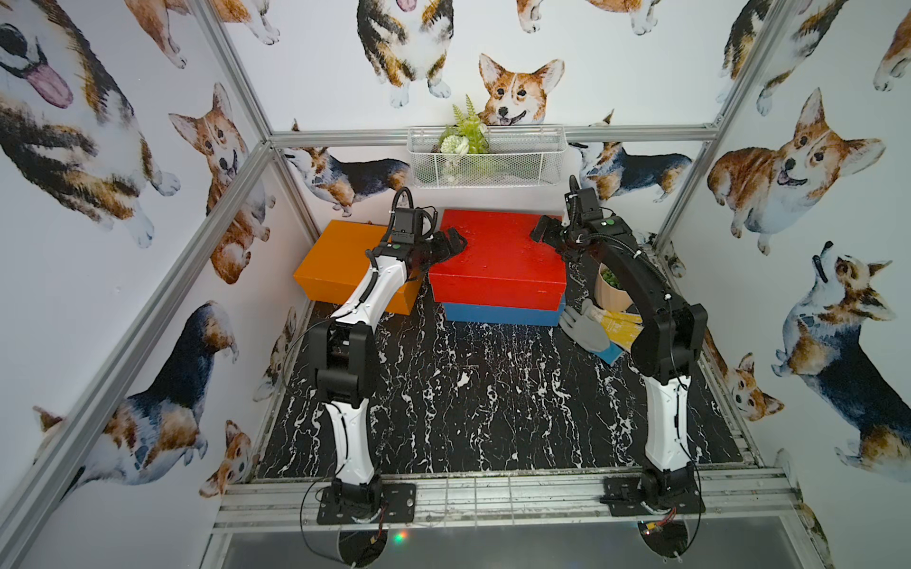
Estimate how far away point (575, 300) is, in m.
1.098
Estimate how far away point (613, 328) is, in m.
1.016
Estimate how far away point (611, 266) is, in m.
0.659
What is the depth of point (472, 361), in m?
0.972
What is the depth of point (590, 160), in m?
1.039
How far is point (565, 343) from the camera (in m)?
1.005
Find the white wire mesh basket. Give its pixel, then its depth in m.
(531, 155), 0.857 m
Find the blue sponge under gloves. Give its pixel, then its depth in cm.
(612, 353), 97.4 cm
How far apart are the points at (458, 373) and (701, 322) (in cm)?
58.8
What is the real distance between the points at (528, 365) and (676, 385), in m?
0.411
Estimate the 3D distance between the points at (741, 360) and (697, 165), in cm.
55.1
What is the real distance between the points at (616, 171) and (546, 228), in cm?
38.2
